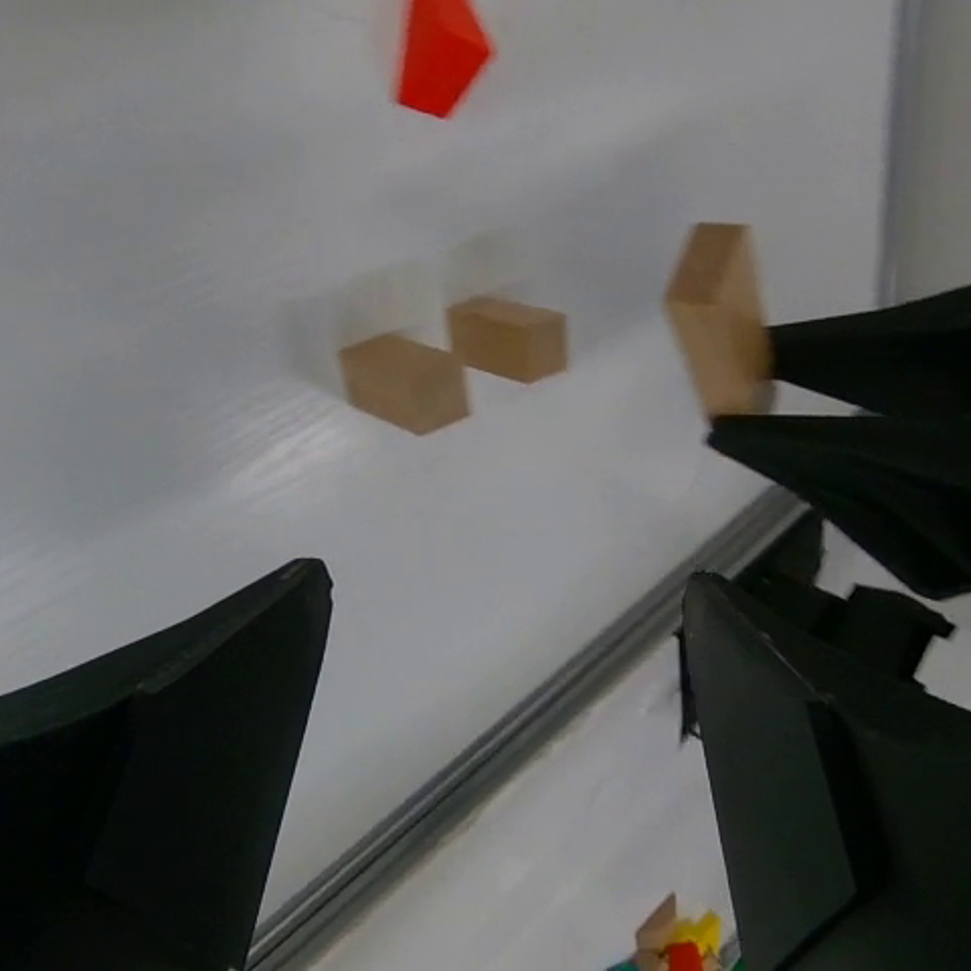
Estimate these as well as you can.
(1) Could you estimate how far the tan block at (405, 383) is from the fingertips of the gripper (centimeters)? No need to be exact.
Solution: 15 centimeters
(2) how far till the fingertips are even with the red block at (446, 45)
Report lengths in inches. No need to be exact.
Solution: 9 inches
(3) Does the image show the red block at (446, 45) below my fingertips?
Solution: no
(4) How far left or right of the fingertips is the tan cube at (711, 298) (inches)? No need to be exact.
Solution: right 2 inches
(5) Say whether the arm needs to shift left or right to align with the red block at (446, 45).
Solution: left
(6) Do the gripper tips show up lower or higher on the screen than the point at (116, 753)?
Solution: higher
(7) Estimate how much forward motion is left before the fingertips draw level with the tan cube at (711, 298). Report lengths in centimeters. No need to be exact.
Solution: 7 centimeters
